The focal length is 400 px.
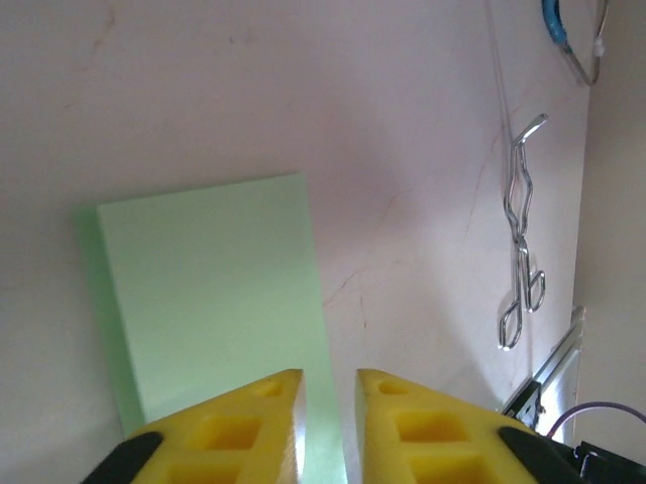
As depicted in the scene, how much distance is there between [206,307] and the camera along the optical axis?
16.3 cm

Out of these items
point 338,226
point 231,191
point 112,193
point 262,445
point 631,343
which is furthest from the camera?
point 631,343

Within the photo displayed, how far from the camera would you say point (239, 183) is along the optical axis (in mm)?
166

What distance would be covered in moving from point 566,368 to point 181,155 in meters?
0.652

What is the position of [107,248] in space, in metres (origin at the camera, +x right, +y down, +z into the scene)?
(-0.073, 0.002, 0.134)

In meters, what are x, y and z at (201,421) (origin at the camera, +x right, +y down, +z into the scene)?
(-0.021, 0.031, 0.068)

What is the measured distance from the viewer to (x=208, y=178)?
0.511 ft

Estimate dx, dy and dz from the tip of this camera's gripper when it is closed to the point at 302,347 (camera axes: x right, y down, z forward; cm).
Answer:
(-1.2, 1.9, 11.0)

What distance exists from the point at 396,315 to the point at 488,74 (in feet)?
0.652

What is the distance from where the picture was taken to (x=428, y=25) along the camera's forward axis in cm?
24.2

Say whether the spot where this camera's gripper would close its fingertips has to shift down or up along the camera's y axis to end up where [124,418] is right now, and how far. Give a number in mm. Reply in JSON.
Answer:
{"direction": "down", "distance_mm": 31}

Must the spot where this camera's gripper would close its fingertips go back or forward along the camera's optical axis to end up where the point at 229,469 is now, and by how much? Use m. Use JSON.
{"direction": "back", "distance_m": 0.034}

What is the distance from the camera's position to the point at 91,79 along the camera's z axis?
0.124 meters

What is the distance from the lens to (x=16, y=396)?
0.121m

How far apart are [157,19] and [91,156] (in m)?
0.053

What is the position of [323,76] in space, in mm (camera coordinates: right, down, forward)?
(0, -79, 189)

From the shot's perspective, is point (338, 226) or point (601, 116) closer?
point (338, 226)

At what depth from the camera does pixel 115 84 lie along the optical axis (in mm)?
128

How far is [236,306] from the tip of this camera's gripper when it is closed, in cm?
8.9

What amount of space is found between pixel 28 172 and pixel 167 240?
0.155ft

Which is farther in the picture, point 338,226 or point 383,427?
point 338,226

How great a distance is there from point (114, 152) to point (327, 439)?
0.616 feet

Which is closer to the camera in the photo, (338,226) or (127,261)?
(127,261)

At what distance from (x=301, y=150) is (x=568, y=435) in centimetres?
73.9

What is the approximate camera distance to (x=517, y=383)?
448mm

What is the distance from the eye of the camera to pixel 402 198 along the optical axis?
9.71 inches

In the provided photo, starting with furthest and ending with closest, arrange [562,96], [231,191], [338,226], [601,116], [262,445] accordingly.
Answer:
[601,116], [562,96], [338,226], [231,191], [262,445]
